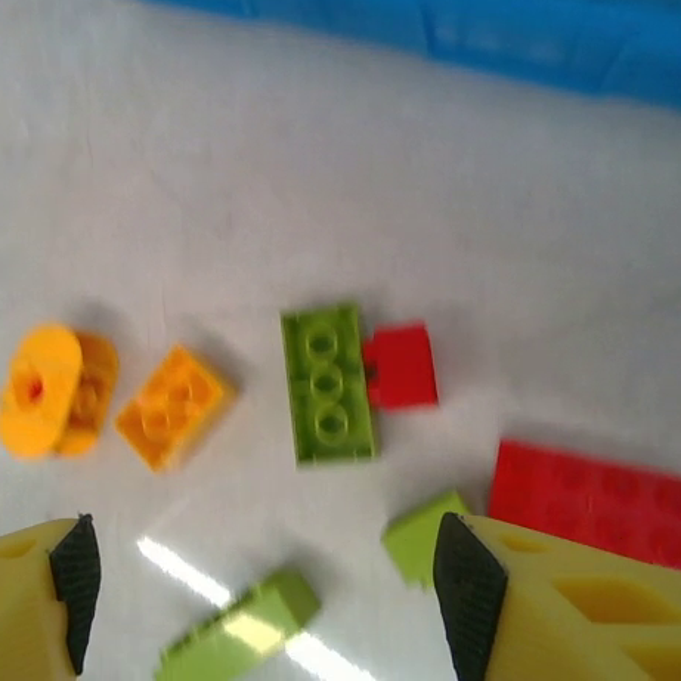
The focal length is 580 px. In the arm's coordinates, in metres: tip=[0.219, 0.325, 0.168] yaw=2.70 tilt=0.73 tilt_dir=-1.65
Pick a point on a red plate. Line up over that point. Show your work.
Red plate: at (596, 501)
Spot straight below the gripper: (379, 492)
Gap right in the picture ≈ 0.076 m
Gap up in the picture ≈ -0.002 m
Picture right, in the arm's axes = (cos(yaw), sin(yaw)) = (cos(2.70), sin(2.70)) = (-0.904, 0.427)
Picture up, in the arm's axes = (-sin(yaw), cos(yaw)) = (-0.427, -0.904)
Move = gap right × picture right + gap up × picture up = 0.076 × (-0.904, 0.427) + (-0.002) × (-0.427, -0.904) = (-0.068, 0.034) m
New position = tip + move = (0.219, 0.325) + (-0.068, 0.034) = (0.151, 0.359) m
Length of the move = √((-0.068)² + 0.034²) = 0.076 m
Already lined up (within 0.02 m)? 0.076 ≥ 0.02, so no
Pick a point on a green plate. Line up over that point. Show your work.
Green plate: at (328, 383)
Spot straight below the gripper: (379, 492)
Gap right in the picture ≈ -0.015 m
Gap up in the picture ≈ 0.044 m
Picture right, in the arm's axes = (cos(yaw), sin(yaw)) = (cos(2.70), sin(2.70)) = (-0.904, 0.427)
Picture up, in the arm's axes = (-sin(yaw), cos(yaw)) = (-0.427, -0.904)
Move = gap right × picture right + gap up × picture up = -0.015 × (-0.904, 0.427) + 0.044 × (-0.427, -0.904) = (-0.005, -0.046) m
New position = tip + move = (0.219, 0.325) + (-0.005, -0.046) = (0.214, 0.279) m
Length of the move = √((-0.005)² + (-0.046)²) = 0.046 m
Already lined up (within 0.02 m)? 0.046 ≥ 0.02, so no
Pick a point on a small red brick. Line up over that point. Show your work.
Small red brick: at (398, 367)
Spot straight below the gripper: (379, 492)
Gap right in the picture ≈ 0.013 m
Gap up in the picture ≈ 0.047 m
Picture right, in the arm's axes = (cos(yaw), sin(yaw)) = (cos(2.70), sin(2.70)) = (-0.904, 0.427)
Picture up, in the arm's axes = (-sin(yaw), cos(yaw)) = (-0.427, -0.904)
Move = gap right × picture right + gap up × picture up = 0.013 × (-0.904, 0.427) + 0.047 × (-0.427, -0.904) = (-0.032, -0.037) m
New position = tip + move = (0.219, 0.325) + (-0.032, -0.037) = (0.187, 0.288) m
Length of the move = √((-0.032)² + (-0.037)²) = 0.049 m
Already lined up (within 0.02 m)? 0.049 ≥ 0.02, so no
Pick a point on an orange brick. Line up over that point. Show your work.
Orange brick: at (172, 404)
Spot straight below the gripper: (379, 492)
Gap right in the picture ≈ -0.084 m
Gap up in the picture ≈ 0.038 m
Picture right, in the arm's axes = (cos(yaw), sin(yaw)) = (cos(2.70), sin(2.70)) = (-0.904, 0.427)
Picture up, in the arm's axes = (-sin(yaw), cos(yaw)) = (-0.427, -0.904)
Move = gap right × picture right + gap up × picture up = -0.084 × (-0.904, 0.427) + 0.038 × (-0.427, -0.904) = (0.060, -0.070) m
New position = tip + move = (0.219, 0.325) + (0.060, -0.070) = (0.279, 0.255) m
Length of the move = √(0.060² + (-0.070)²) = 0.092 m
Already lined up (within 0.02 m)? 0.092 ≥ 0.02, so no
